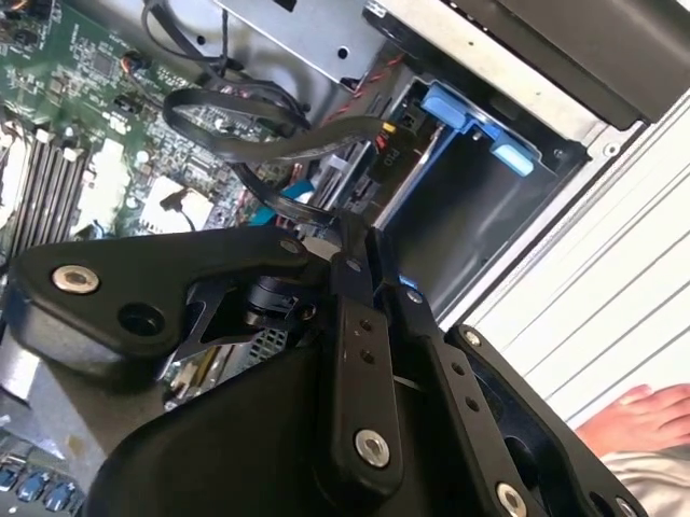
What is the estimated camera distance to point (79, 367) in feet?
0.216

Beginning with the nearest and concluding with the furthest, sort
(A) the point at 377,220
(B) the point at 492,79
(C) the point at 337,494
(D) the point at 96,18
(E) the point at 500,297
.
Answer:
(C) the point at 337,494
(B) the point at 492,79
(A) the point at 377,220
(D) the point at 96,18
(E) the point at 500,297

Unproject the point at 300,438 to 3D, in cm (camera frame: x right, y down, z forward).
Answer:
(-0.7, 3.0, 7.0)

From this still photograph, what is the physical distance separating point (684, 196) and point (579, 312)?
118mm

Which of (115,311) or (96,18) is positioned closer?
(115,311)

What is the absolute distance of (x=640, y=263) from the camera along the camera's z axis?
0.341m

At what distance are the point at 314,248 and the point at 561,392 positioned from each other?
38.4cm

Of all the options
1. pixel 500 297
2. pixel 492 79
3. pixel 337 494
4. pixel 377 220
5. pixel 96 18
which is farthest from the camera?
pixel 500 297

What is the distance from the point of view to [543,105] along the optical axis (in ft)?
0.458

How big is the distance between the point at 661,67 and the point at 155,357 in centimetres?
16.2

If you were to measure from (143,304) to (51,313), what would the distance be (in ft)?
0.045

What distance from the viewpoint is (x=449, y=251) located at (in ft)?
0.730

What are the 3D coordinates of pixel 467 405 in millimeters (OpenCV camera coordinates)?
(25, 30, 87)

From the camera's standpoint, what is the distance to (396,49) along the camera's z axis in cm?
19.7

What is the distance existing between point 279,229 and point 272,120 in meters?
0.194

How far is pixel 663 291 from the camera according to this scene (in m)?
0.352

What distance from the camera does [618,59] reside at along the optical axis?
0.431ft

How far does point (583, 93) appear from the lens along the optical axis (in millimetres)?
137

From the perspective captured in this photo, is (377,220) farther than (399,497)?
Yes

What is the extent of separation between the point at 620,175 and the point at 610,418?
0.432 m

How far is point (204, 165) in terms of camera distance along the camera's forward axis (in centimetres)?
31.3

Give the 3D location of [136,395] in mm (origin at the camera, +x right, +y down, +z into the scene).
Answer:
(-34, 23, 69)

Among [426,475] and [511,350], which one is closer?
[426,475]
